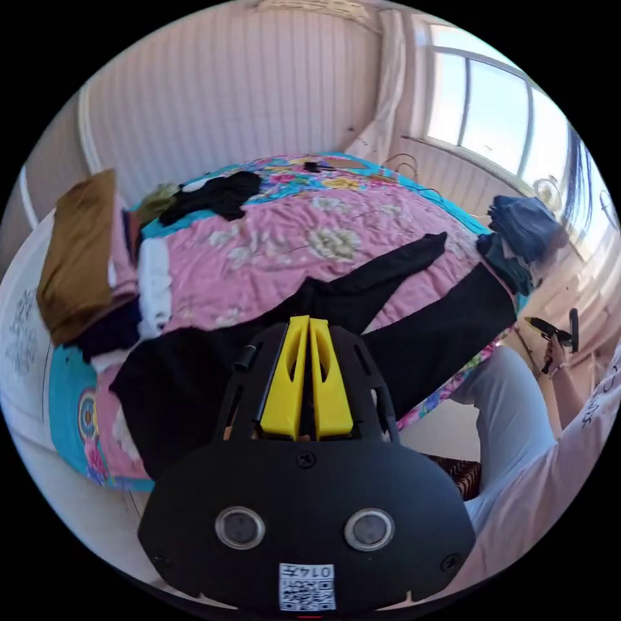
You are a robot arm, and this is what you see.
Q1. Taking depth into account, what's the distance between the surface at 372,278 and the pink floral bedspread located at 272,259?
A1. Straight line: 29.7 cm.

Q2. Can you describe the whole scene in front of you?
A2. I see a bed with a pink floral cover, and a pair of black pants is spread out across it. Folded clothes are stacked on the left, and more clothing sits at the right edge of the bed. A person in light-coloured clothes is at the right, near bright windows and curtains.

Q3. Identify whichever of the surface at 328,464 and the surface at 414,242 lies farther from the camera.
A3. I think the surface at 414,242.

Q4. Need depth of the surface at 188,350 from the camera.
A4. 33.9 cm or so.

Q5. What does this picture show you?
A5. It shows a gripper with yellow fingers over a bed where clothes are laid out and piled up.

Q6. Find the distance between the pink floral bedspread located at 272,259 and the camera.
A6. Roughly 52.3 cm.

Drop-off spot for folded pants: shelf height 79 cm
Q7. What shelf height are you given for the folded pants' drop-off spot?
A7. 79 cm

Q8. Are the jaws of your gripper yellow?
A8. Yes, they're yellow.

